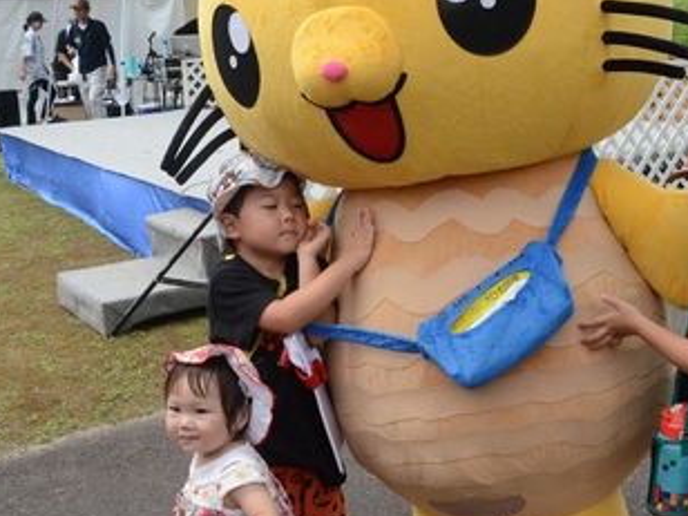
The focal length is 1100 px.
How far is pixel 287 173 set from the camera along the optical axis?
8.32 ft

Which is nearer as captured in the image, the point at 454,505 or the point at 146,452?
the point at 454,505

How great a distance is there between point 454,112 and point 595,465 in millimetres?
879

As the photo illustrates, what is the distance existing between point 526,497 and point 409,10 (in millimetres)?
1120

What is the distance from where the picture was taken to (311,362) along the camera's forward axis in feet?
8.29

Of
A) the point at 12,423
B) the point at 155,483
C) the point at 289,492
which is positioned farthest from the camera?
the point at 12,423

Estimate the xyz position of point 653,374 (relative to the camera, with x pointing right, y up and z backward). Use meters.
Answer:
(0.71, -0.27, -2.50)

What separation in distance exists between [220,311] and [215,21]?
0.65 metres

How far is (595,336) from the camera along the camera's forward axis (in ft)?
7.71

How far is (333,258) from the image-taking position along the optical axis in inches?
102

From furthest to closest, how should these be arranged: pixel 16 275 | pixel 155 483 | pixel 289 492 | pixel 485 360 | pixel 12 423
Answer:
pixel 16 275 > pixel 12 423 > pixel 155 483 > pixel 289 492 > pixel 485 360

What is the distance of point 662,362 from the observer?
251 cm

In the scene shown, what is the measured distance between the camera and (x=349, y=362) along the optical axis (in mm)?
2517

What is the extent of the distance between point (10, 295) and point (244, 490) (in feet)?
18.2

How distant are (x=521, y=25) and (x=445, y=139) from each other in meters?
0.28

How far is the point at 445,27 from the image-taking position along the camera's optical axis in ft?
7.10

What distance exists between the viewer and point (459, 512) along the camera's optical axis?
2.59m

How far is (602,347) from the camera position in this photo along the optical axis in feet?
7.79

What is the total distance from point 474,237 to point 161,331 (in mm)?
4039

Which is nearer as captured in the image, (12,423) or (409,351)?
(409,351)

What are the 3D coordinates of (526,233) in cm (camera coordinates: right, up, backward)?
(40, 5, -241)

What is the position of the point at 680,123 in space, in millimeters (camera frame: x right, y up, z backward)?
(2683, 1074, -8603)

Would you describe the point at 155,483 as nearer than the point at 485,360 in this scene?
No
